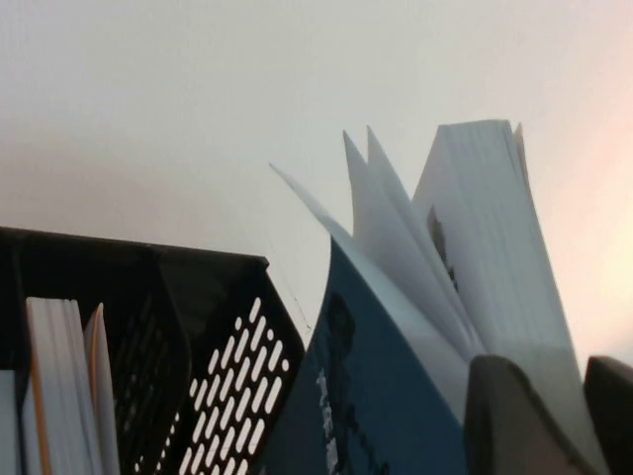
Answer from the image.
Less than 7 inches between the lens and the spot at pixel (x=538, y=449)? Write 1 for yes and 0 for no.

1

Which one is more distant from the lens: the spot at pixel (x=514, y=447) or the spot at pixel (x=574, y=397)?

the spot at pixel (x=574, y=397)

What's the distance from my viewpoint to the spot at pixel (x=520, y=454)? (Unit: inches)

approx. 3 inches

